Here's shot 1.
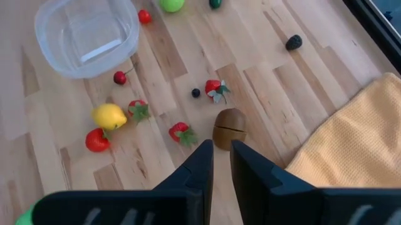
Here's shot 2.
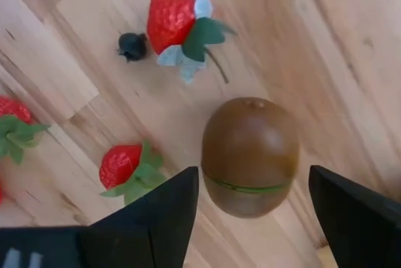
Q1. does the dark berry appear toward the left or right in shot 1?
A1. Right.

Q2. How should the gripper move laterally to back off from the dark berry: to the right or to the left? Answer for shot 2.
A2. Right.

